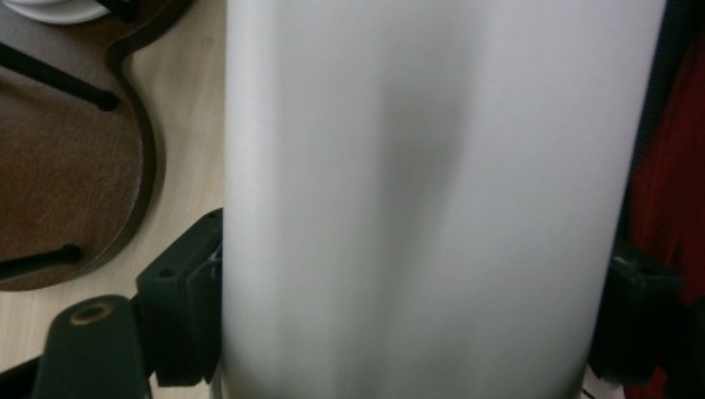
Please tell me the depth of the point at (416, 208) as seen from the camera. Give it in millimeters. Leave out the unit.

55

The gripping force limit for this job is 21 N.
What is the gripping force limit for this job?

21 N

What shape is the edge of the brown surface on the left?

Its edge is curved and rounded.

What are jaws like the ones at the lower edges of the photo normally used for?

gripping and holding things

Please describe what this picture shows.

A smooth, pale grey-white object fills the middle of the view between dark gripper jaws, with a brown surface on the left and something red on the right.

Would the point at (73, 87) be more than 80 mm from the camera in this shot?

yes

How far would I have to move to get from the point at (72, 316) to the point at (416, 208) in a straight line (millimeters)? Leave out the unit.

61

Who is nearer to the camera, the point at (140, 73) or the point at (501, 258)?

point at (501, 258)

